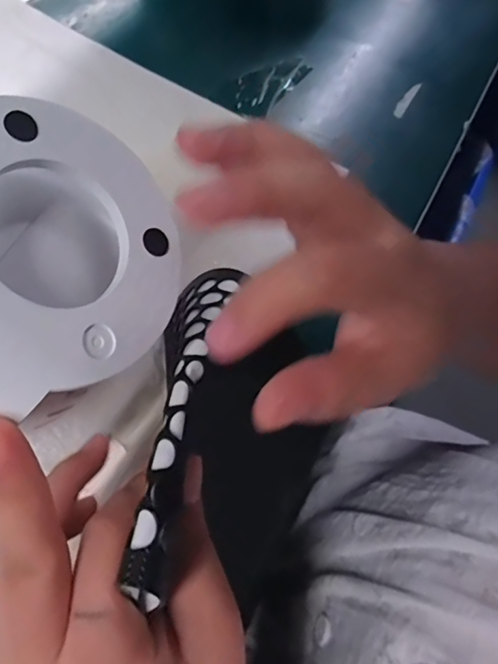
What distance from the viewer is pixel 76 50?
320 mm

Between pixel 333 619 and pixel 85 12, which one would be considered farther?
pixel 85 12

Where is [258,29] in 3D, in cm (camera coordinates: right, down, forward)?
(0.9, -28.5, 41.4)

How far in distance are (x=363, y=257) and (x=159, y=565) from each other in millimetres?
103

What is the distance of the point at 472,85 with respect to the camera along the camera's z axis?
1.242 feet

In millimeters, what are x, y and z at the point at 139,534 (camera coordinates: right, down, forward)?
(-32, 56, 145)

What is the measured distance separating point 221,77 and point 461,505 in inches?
15.41

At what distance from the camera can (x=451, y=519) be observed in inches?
9.55

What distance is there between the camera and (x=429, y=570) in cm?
23.5

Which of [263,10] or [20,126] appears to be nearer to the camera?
[20,126]

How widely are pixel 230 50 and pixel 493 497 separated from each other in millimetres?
404

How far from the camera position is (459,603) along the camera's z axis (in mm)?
216

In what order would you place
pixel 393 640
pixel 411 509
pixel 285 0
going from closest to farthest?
1. pixel 393 640
2. pixel 411 509
3. pixel 285 0

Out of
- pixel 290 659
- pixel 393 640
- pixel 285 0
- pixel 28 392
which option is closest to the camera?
pixel 28 392

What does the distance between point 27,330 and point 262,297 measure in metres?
0.066

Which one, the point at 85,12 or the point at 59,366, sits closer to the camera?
the point at 59,366

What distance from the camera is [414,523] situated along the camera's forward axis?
0.825ft

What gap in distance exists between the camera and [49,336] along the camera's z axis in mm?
135

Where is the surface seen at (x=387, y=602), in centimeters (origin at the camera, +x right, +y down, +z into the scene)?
(5.8, 11.4, 23.9)

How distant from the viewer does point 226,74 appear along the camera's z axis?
429mm

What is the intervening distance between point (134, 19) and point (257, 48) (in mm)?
119

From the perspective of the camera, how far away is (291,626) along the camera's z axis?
311 mm

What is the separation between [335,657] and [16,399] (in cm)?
20.3
